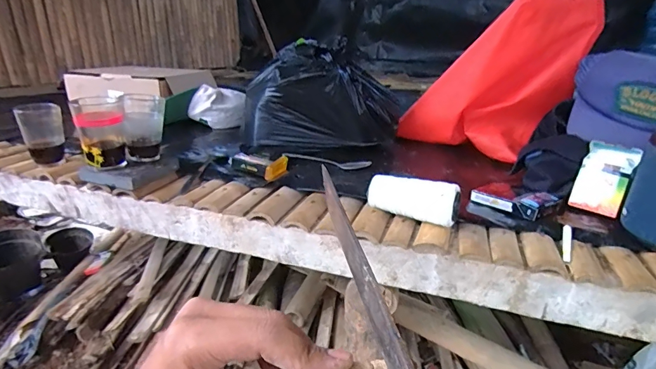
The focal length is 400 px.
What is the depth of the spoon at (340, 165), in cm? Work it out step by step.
Edges: (282, 155), (372, 163)
Actual span across the view: about 16.0 cm
Span in pixels = sqrt((372 - 282)^2 + (163 - 155)^2) = 90 px
Distance = focal length * actual span / span in pixels = 400 * 16.0 / 90 = 71.1 cm
